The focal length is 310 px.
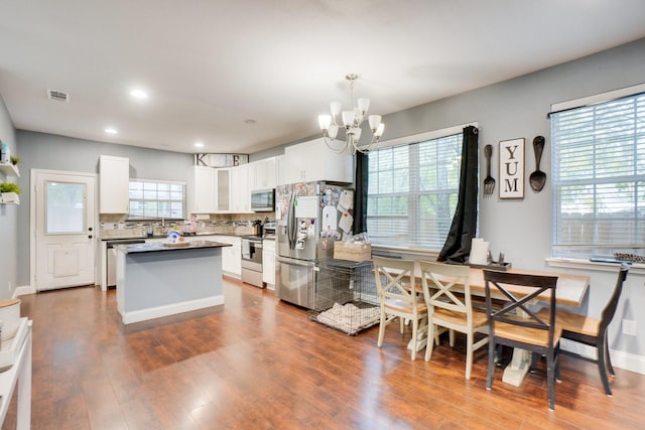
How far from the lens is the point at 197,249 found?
13.7 feet

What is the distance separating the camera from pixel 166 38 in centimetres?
245

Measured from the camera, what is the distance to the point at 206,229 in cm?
698

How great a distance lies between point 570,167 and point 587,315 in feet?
4.41

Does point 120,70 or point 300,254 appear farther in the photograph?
point 300,254

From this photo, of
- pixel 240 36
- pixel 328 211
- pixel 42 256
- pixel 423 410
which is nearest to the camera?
pixel 423 410

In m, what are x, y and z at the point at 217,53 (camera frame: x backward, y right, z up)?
(-2.69, -0.91, 1.39)

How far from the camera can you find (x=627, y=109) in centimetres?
259

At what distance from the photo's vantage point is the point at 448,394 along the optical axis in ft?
7.38

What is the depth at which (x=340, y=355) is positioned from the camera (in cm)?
286

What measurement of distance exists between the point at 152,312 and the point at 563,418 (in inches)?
162

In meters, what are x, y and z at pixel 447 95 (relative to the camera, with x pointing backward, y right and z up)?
(-3.61, 1.45, 1.39)

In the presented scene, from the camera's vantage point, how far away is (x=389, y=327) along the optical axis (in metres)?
3.58

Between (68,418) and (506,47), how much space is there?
4.19 metres

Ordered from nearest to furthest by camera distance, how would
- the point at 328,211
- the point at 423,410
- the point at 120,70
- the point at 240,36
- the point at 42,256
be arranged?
the point at 423,410
the point at 240,36
the point at 120,70
the point at 328,211
the point at 42,256

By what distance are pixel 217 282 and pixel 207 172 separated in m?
3.14

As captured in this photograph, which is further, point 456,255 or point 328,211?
point 328,211

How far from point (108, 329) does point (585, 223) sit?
4.97 metres

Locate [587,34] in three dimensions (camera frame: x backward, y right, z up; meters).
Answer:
(-2.41, 2.05, 1.40)

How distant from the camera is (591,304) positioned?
276 centimetres

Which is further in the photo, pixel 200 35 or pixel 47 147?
pixel 47 147

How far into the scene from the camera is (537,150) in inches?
118

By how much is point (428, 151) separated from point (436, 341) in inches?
86.6
